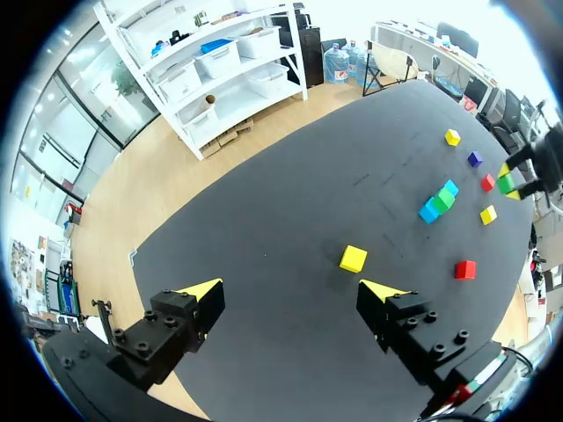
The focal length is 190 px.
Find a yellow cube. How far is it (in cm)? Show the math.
Position in the image: (353, 261)
Edge pixels: (349, 270), (357, 248)
Size in pixels = sqrt((357 - 349)**2 + (270 - 248)**2) = 23 px
Real size ~ 3.2 cm
Distance = focal length * real size / size in pixels = 190 * 3.2 / 23 = 26.4 cm
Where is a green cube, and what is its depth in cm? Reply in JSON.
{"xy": [444, 200], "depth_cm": 22.1}
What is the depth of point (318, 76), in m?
1.552
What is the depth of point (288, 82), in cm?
142.3
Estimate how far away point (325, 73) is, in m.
1.540
